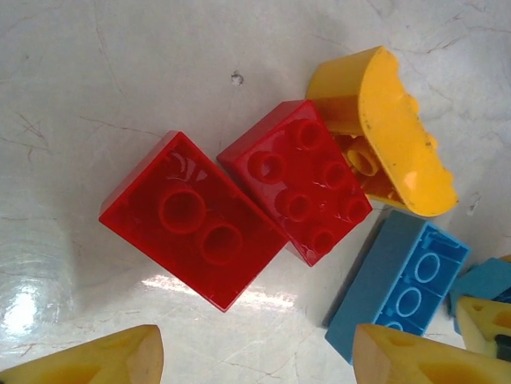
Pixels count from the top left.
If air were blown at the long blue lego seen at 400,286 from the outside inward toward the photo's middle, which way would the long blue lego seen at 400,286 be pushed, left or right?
left

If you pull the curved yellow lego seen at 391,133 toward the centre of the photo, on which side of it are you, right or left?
left

